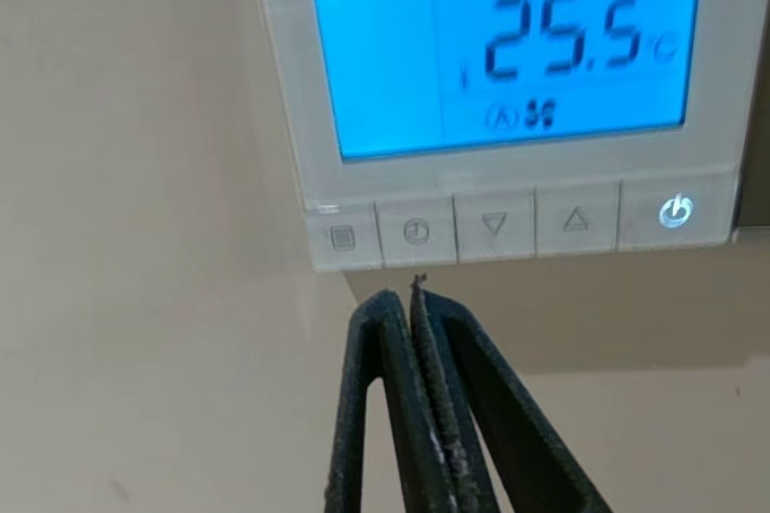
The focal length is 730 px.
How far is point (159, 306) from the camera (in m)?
0.189
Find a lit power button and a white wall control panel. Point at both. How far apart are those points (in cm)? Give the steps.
Lit power button: pixel (674, 212), depth ≈ 13.2 cm
White wall control panel: pixel (525, 171), depth ≈ 13.4 cm
Offset in the image plane ≈ 2.8 cm
Depth offset = 13.4 − 13.2 = 0.2 cm
Distance = √(offset in the image plane² + depth offset²) = √(2.8² + 0.2²) = 2.8 cm
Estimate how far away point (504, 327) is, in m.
0.171
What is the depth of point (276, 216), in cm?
16.7
